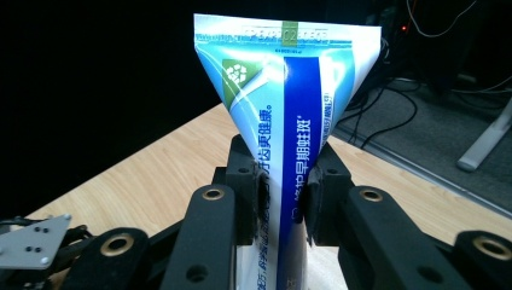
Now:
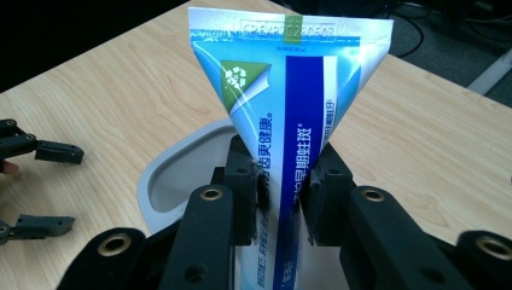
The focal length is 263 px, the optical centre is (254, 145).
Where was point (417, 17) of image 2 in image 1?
[408, 90]
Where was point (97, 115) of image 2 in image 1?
[139, 212]
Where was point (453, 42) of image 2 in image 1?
[445, 111]
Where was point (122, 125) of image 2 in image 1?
[160, 221]
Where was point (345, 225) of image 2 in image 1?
on the gripper
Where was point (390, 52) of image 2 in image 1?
[388, 122]
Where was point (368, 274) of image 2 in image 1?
on the gripper
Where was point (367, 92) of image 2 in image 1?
hidden
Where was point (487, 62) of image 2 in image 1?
[480, 128]
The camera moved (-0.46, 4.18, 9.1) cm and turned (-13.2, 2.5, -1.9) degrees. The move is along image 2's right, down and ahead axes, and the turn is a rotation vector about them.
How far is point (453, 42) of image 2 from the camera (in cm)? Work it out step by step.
In image 1: (445, 111)
Lens distortion: small
Without the rotation = (445, 111) rotated by (13.2, -2.5, 1.9) degrees = (440, 55)
Shift in x = 440 − 453 = -13 px
Pixels from centre = 440 − 254 = 186 px
Depth = (focal length × move right − pixels from centre × move ahead) / shift = (263 × (-0.46) − 186 × 9.1) / (-13) = (-120.98 − 1692.6) / (-13) = -1813.58 / (-13) = 139.5 cm
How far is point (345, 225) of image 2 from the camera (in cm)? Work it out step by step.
In image 1: it moves with the camera, so can't triangulate
Depth by eye ≈ 7.7 cm
